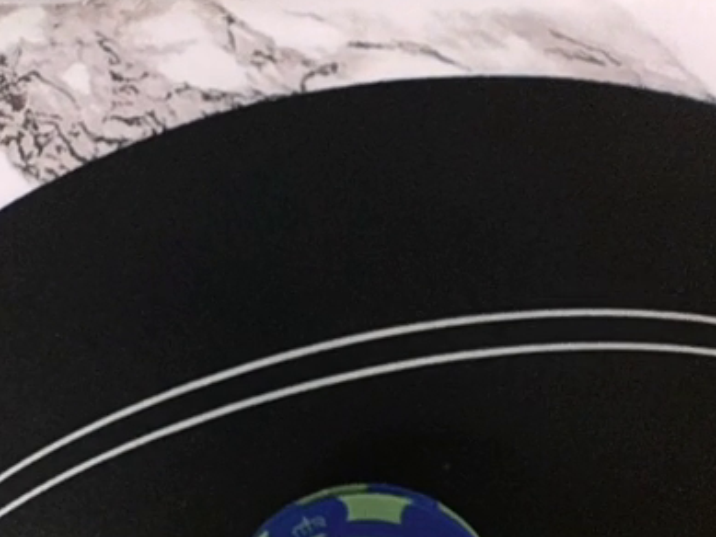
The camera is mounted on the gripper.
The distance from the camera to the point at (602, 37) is 12 cm.
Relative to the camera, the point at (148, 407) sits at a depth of 10 cm.
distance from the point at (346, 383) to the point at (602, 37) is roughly 9 cm
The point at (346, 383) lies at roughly 10 cm from the camera.
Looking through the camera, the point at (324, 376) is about 10 cm away.
